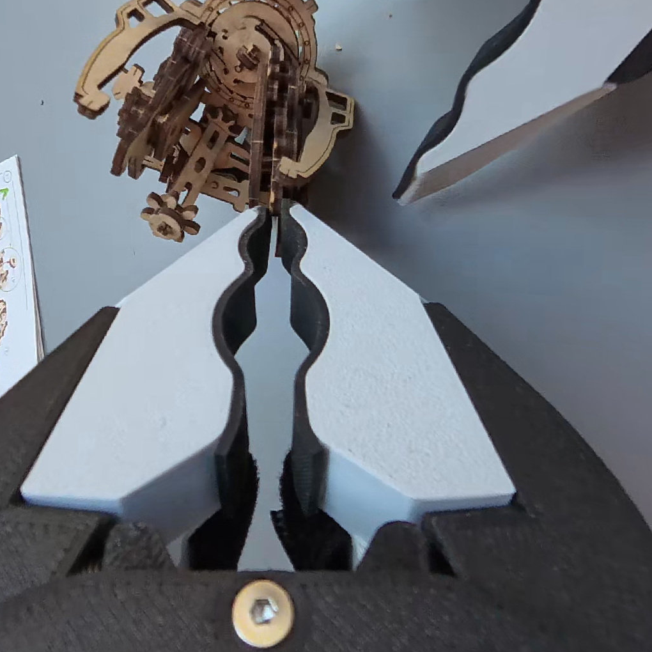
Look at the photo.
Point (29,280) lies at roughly 24 centimeters from the camera.
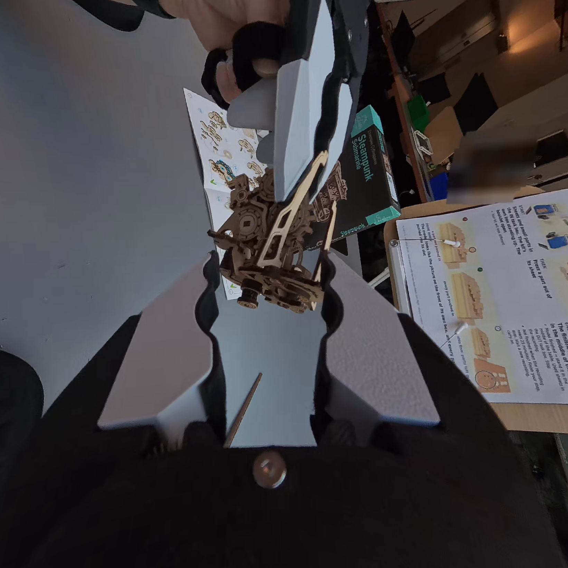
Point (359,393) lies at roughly 7 centimeters from the camera.
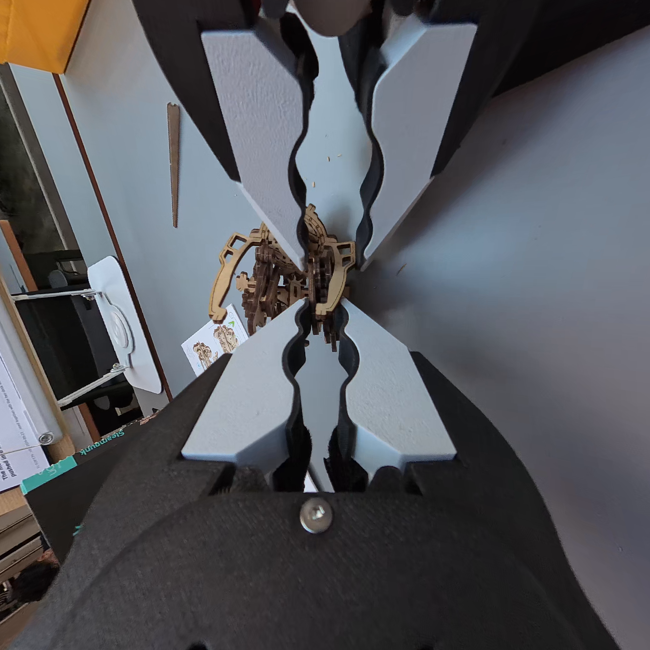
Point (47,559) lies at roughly 172 centimeters from the camera.
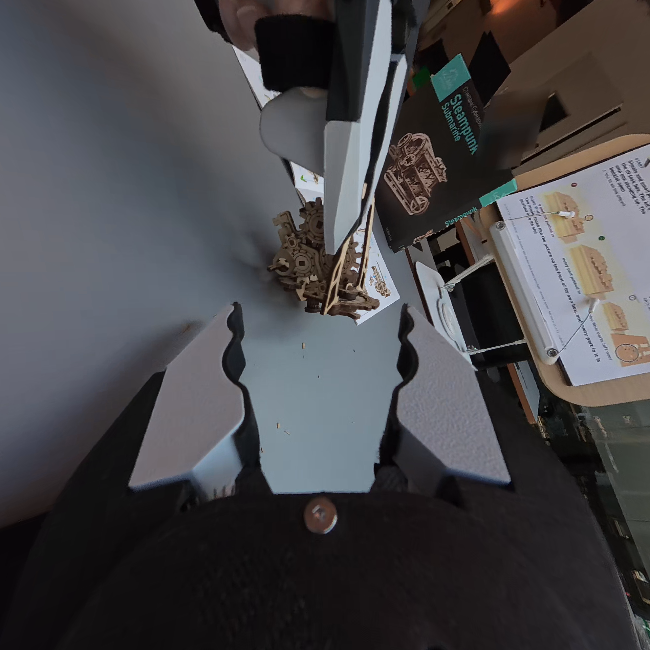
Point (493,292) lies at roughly 126 centimeters from the camera.
